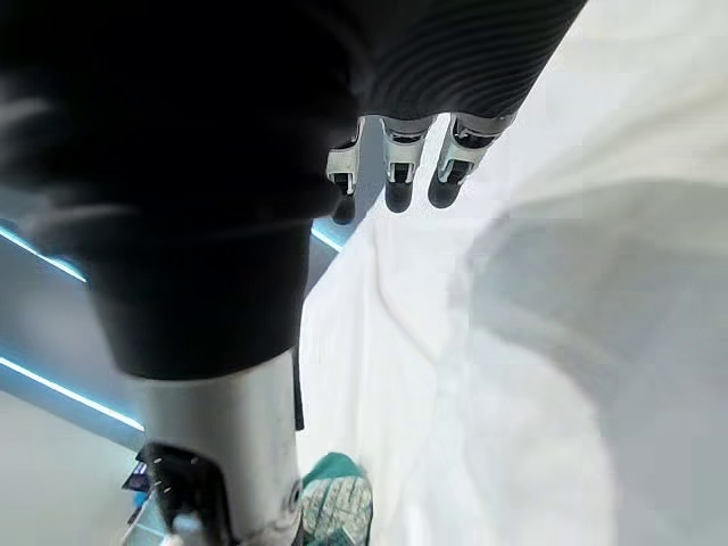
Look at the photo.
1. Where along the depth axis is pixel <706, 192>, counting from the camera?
13.6 centimetres
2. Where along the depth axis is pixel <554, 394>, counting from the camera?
15.3 centimetres
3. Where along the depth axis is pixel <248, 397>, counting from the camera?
6.3 centimetres
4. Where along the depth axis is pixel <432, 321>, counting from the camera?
31.1 centimetres
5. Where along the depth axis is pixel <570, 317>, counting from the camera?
16.2 centimetres
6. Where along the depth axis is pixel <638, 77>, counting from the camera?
21.4 centimetres
